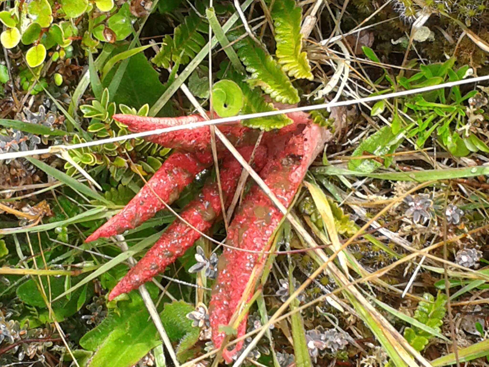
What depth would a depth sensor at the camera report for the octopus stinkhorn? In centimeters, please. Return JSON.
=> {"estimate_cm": 19.1}
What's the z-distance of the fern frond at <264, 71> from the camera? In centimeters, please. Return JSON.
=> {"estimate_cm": 19.1}
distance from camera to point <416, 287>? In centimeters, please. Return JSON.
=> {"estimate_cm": 20.6}
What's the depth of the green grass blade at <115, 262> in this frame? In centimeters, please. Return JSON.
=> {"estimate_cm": 19.8}
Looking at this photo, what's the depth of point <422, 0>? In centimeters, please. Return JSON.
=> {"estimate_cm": 19.5}
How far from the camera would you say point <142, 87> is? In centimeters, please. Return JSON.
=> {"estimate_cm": 20.0}
